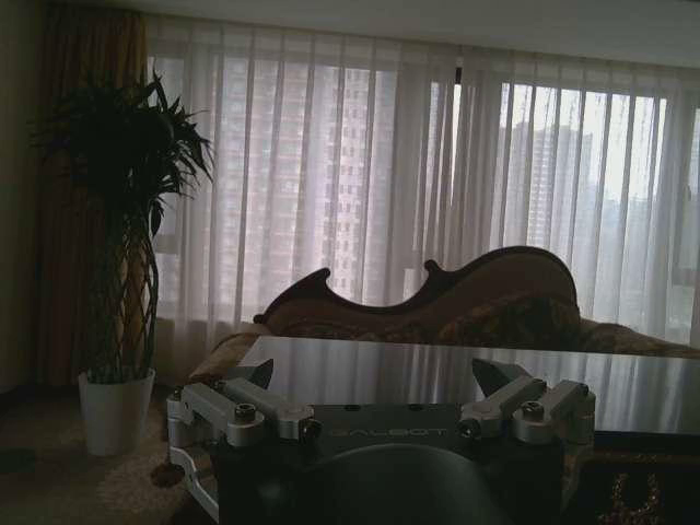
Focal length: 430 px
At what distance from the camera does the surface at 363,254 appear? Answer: Looks like 9.2 feet.
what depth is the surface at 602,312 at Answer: Around 9.6 feet.
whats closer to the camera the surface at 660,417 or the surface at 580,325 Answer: Pretty sure it's the surface at 660,417.
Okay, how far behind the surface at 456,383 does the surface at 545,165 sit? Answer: Something like 7.1 feet.
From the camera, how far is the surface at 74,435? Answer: The surface at 74,435 sits about 6.9 feet away.
